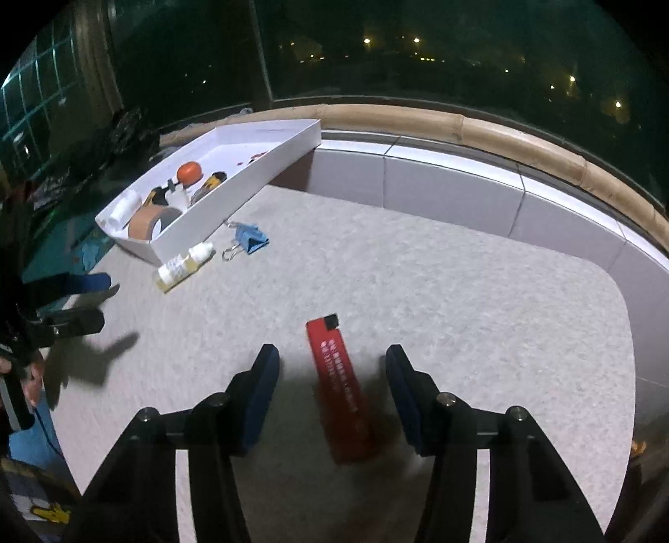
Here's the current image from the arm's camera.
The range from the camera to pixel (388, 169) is 333 mm.
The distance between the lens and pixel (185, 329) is 167 mm.
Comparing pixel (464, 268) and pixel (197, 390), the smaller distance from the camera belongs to pixel (197, 390).
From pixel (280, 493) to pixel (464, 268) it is 186 mm.
